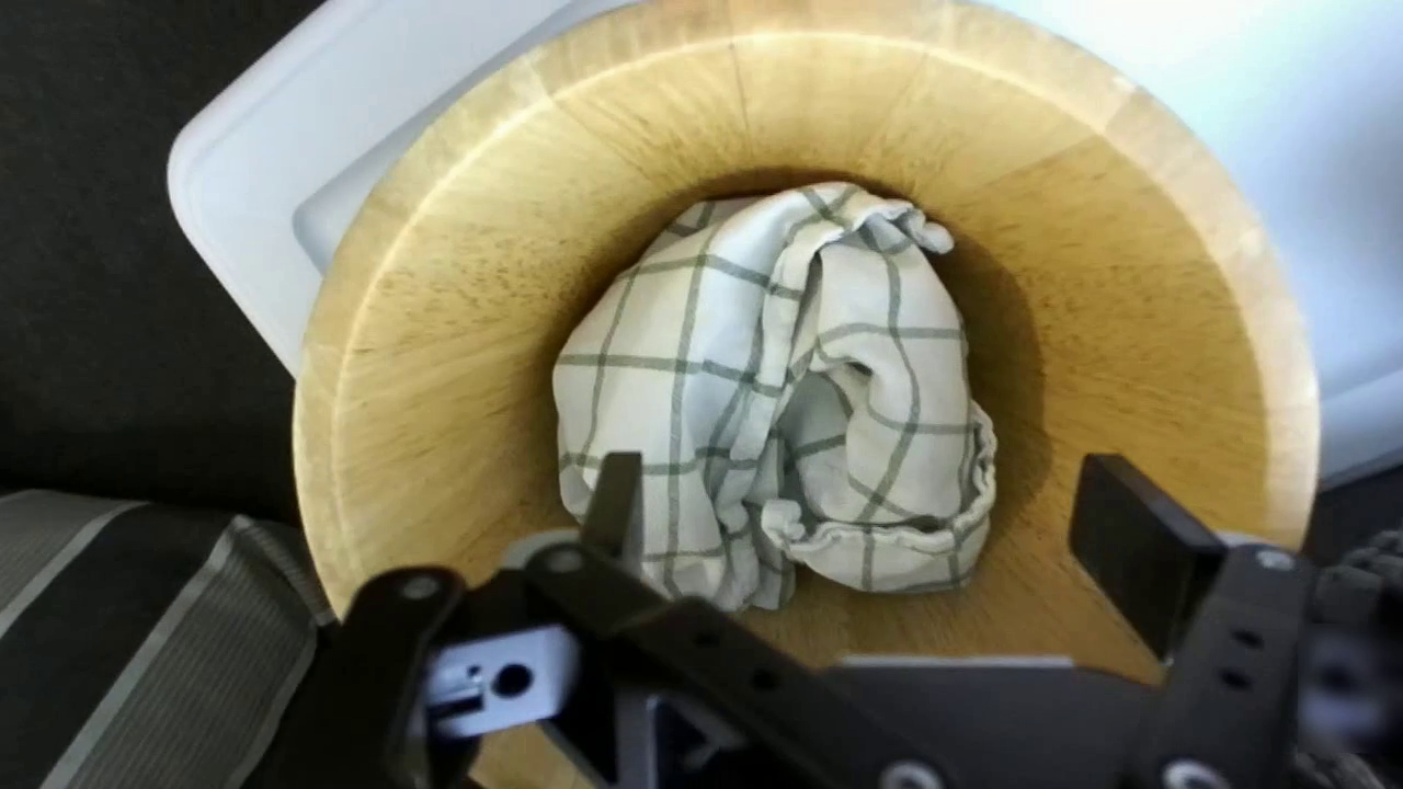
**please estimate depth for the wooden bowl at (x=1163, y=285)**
It's 23.7 cm away.

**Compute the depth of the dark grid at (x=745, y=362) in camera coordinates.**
About 30.3 cm from the camera.

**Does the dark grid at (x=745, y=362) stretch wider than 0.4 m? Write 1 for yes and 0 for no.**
0

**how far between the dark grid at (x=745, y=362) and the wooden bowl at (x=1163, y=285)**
roughly 13.8 cm

